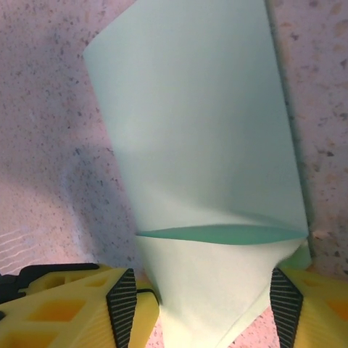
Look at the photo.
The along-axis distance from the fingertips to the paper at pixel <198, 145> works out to 34 millimetres.
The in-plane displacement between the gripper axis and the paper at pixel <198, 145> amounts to 2 millimetres to the left and 35 millimetres up.
